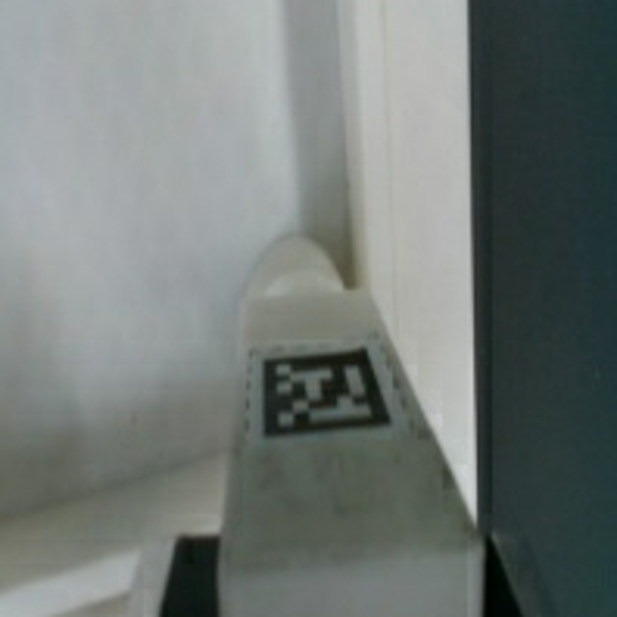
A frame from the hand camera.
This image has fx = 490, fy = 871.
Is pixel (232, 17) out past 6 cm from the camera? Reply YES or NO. YES
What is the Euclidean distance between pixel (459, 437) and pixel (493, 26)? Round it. 7 cm
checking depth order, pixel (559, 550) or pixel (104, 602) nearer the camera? pixel (104, 602)
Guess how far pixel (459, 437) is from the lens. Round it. 14 cm
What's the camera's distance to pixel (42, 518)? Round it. 15 cm
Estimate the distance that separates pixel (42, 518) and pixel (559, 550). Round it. 18 cm
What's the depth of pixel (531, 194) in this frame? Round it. 16 cm
